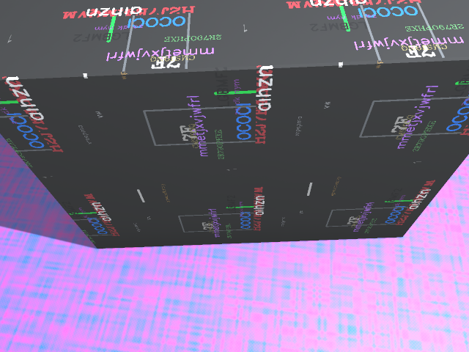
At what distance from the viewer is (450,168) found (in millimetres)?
199

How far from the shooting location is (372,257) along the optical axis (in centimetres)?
26.5

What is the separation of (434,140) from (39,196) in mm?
273

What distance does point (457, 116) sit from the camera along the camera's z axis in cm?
16.6

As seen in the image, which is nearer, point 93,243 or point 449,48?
point 449,48

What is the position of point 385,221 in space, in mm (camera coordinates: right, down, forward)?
(97, 29, 250)

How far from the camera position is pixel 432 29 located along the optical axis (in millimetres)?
149

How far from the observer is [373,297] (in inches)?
9.86

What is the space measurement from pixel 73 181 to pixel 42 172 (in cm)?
1.5

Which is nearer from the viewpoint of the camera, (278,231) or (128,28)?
(128,28)

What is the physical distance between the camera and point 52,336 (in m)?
0.24

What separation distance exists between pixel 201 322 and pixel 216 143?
0.419 feet

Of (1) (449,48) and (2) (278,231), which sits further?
(2) (278,231)

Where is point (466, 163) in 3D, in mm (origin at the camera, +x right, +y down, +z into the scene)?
(181, -10, 304)

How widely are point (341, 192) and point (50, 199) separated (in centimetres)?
21.6

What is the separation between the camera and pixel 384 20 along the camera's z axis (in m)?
0.15

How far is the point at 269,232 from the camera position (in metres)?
0.26

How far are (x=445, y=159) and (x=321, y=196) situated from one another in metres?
0.07

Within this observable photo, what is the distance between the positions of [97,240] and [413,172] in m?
0.20

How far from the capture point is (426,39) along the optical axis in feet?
0.48

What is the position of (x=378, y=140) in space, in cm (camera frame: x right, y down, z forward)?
(6.6, -1.6, 17.8)
